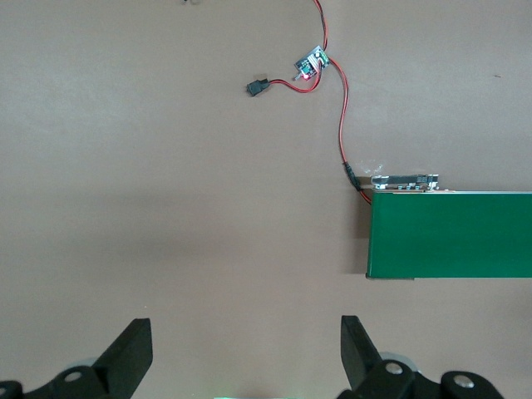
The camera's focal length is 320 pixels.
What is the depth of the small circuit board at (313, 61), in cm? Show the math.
Physical span ≈ 5.5 cm
Endpoints: (297, 74), (325, 54)
Span in pixels = √((325 - 297)² + (74 - 54)²) = 34 px
Depth = focal length × physical span / span in pixels = 320 × 5.5 / 34 = 51.8 cm
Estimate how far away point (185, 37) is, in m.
0.542
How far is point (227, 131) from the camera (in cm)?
57.4
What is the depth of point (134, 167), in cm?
58.6
